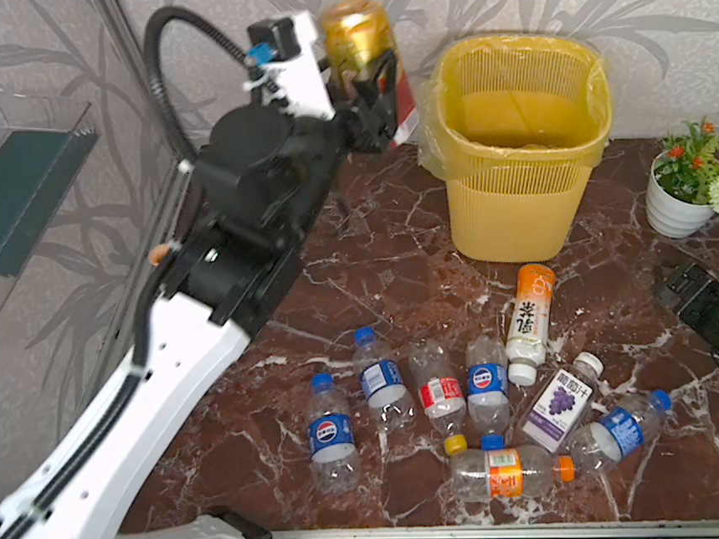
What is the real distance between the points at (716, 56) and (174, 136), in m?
1.007
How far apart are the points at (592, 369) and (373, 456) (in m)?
0.333
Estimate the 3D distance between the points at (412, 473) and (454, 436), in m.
0.079
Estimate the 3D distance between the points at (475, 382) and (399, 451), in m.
0.141
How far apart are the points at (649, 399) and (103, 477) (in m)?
0.697
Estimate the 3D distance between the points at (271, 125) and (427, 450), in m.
0.581
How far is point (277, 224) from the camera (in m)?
0.496
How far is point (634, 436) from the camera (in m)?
0.816
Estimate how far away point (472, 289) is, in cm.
102.3
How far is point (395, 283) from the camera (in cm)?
103.1
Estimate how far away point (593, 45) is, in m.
1.098
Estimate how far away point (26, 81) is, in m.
0.844
